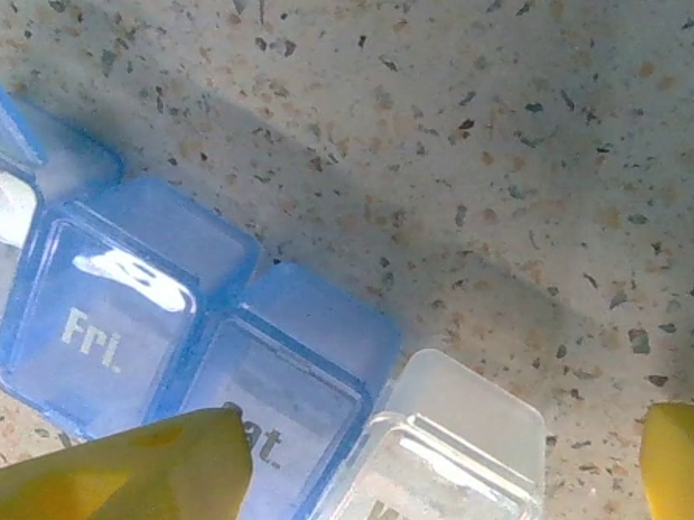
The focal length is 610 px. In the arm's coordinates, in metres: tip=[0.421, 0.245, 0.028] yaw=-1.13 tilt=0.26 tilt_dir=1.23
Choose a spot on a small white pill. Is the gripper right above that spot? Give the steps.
Small white pill: at (5, 207)
Where the gripper would land: (440, 435)
Offset right in the image ≈ -0.079 m
Offset up in the image ≈ 0.030 m
Image right, in the arm's axes = (cos(yaw), sin(yaw)) = (cos(-1.13), sin(-1.13)) = (0.427, -0.904)
Image up, in the arm's axes = (-sin(yaw), cos(yaw)) = (0.904, 0.427)
Move = offset right · image right + offset up · image up = -0.079 · (0.427, -0.904) + 0.030 · (0.904, 0.427) = (-0.007, 0.084) m
Target = tip + move = (0.421, 0.245) + (-0.007, 0.084) = (0.414, 0.329) m
Distance to move = √((-0.007)² + 0.084²) = 0.084 m
Lined up (within 0.02 m)? 0.084 ≥ 0.02, so no
